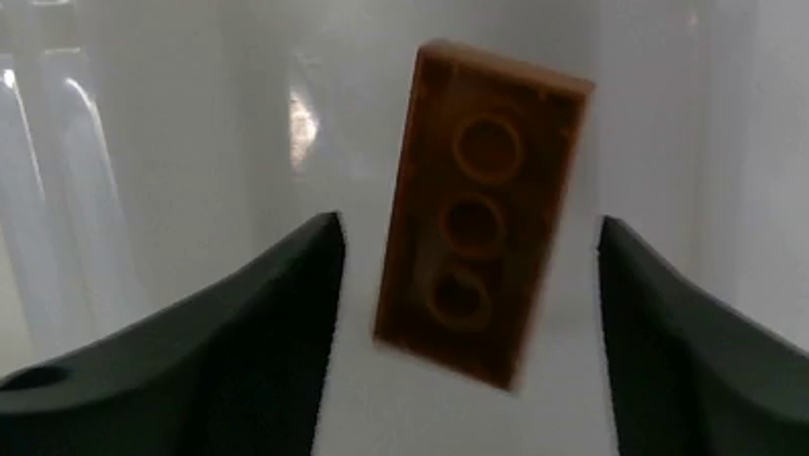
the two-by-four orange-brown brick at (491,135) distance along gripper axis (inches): 0.6
